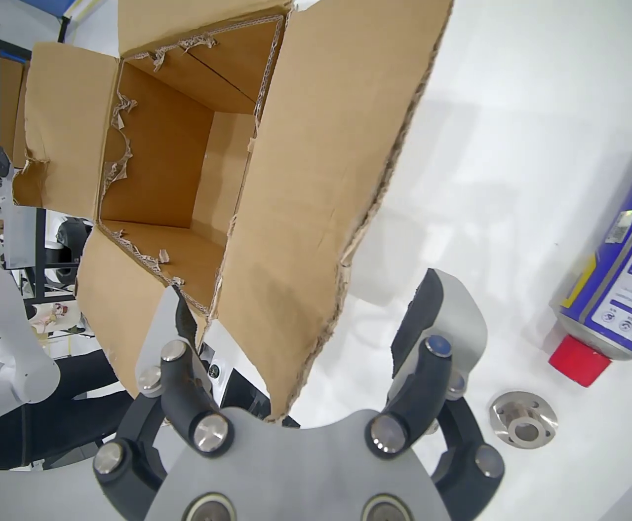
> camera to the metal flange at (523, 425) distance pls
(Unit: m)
approximately 0.202m
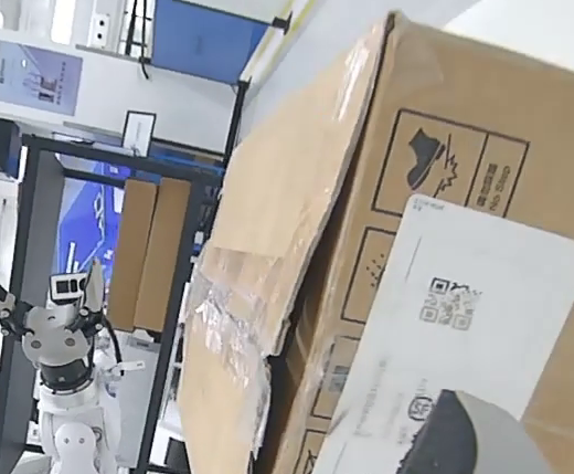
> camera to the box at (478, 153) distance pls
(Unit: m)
approximately 0.209m
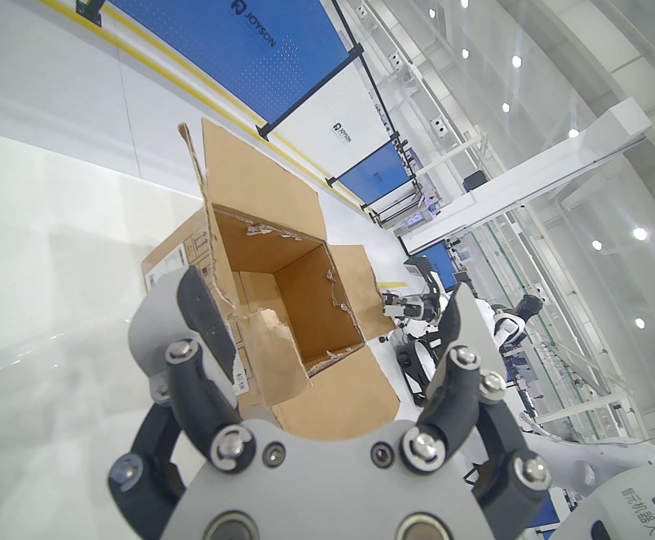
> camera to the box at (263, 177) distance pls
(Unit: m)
approximately 0.423m
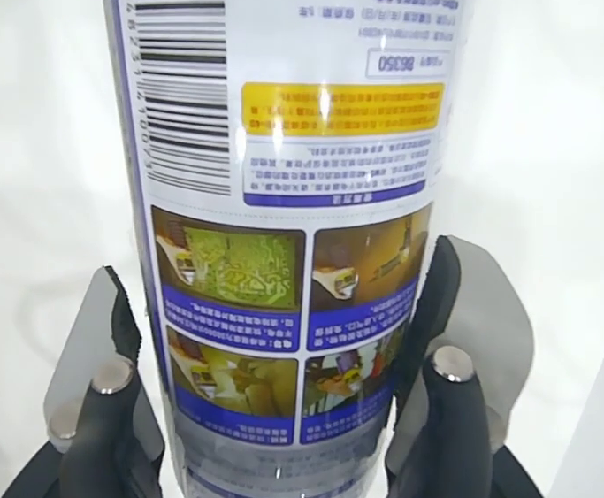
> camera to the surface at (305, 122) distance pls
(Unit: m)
approximately 0.061m
